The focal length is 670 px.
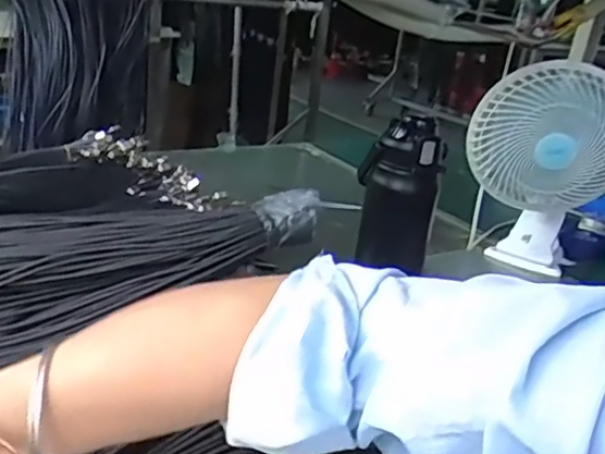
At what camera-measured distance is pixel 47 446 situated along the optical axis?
317mm

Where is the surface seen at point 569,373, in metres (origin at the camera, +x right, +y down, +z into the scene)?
(0.105, 0.058, 0.273)

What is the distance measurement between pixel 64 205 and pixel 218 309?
2.185 feet

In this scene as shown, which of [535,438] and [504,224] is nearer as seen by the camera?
[535,438]

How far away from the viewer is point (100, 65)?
2.361 meters

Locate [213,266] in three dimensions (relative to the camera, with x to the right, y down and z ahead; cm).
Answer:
(-8.3, 3.7, 62.4)

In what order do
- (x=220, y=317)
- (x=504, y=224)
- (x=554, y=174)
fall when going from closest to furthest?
(x=220, y=317) → (x=554, y=174) → (x=504, y=224)

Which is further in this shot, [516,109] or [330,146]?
[330,146]

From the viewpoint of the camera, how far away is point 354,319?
322mm

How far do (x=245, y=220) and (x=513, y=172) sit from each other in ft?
1.660

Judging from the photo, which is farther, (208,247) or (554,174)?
(554,174)

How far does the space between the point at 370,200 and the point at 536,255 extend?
38.2 cm

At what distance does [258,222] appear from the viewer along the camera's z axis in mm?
664

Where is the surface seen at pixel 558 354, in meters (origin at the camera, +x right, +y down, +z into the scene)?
(0.102, 0.051, 0.277)

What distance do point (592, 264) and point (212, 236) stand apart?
30.20 inches

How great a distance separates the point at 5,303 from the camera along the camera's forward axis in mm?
547

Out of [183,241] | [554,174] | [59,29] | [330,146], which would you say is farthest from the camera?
[59,29]

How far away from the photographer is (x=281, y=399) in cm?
31.0

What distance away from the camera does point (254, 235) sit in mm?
657

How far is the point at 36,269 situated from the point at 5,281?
2.7 centimetres

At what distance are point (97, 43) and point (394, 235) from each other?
1.750 m

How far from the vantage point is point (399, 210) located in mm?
906

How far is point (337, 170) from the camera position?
62.27 inches
